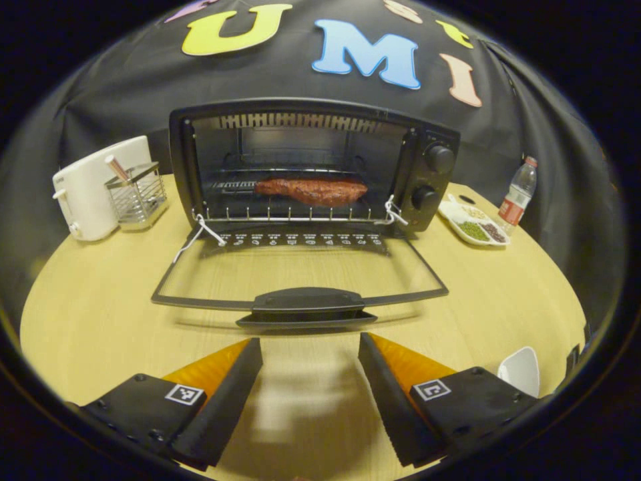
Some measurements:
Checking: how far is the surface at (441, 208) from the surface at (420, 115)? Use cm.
41.4 cm
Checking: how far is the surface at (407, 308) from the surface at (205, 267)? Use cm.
24.1 cm
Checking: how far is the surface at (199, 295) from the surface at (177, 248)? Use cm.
12.0 cm
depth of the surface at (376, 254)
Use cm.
27.4 cm
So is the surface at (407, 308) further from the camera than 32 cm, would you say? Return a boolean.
false
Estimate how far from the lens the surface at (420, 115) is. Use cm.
52.4 cm
